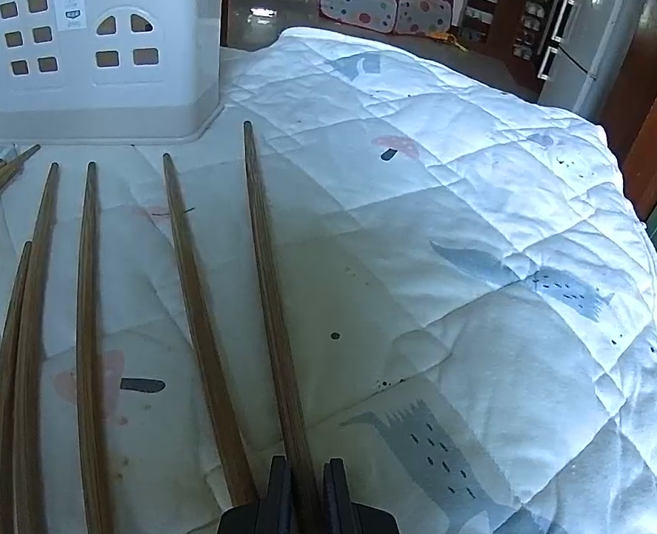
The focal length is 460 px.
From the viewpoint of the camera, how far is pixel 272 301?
0.162 metres

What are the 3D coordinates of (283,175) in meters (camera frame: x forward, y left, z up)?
(0.226, 0.022, 0.046)

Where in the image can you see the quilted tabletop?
(488,299)

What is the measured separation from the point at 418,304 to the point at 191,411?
9.4 centimetres

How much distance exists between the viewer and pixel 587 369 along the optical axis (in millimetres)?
163

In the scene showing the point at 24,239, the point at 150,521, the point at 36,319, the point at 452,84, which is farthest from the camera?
the point at 452,84

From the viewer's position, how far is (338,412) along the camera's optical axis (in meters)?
0.135

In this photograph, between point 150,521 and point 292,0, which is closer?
point 150,521

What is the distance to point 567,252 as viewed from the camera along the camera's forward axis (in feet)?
0.708

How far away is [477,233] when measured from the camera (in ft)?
0.703

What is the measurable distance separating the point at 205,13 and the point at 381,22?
12.162ft

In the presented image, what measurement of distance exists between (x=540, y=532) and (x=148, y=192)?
214mm

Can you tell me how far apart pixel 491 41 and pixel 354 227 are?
4.177 meters

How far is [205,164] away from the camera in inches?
8.93

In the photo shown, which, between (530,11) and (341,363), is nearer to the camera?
(341,363)

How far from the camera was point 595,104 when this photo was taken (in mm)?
1496

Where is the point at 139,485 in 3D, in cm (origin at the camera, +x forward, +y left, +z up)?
(10.9, 5.3, -5.9)

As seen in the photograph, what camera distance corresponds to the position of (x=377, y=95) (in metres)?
0.309
